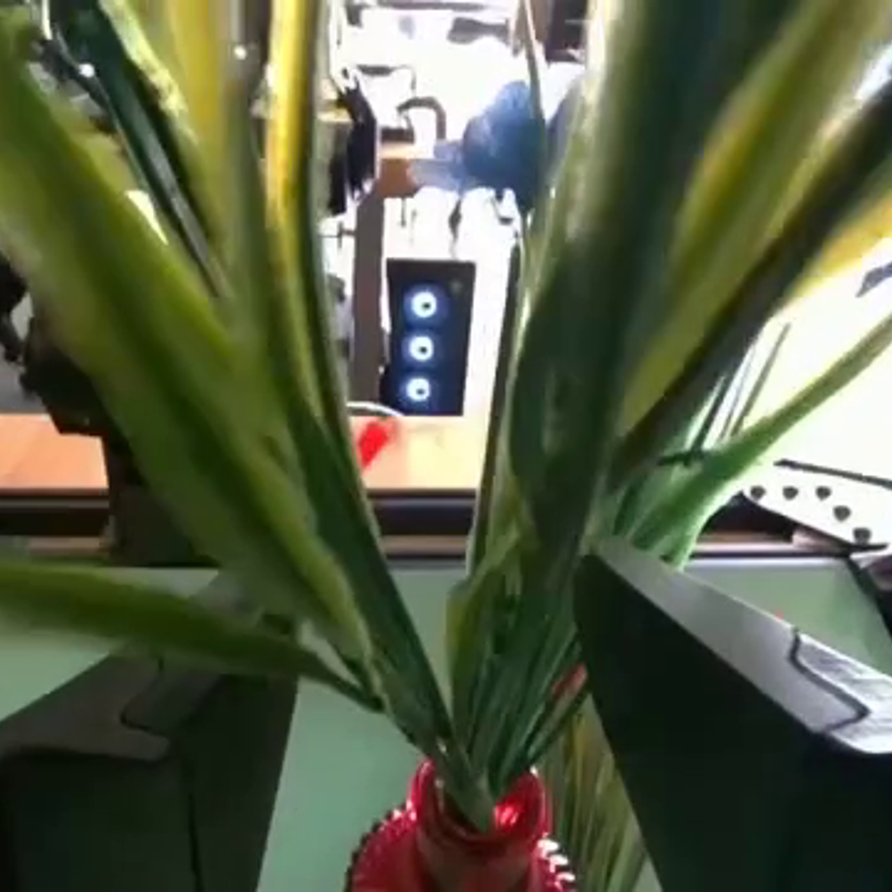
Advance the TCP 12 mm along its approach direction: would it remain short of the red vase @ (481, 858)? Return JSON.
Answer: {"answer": true}
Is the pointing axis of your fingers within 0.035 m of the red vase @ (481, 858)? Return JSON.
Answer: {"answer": false}
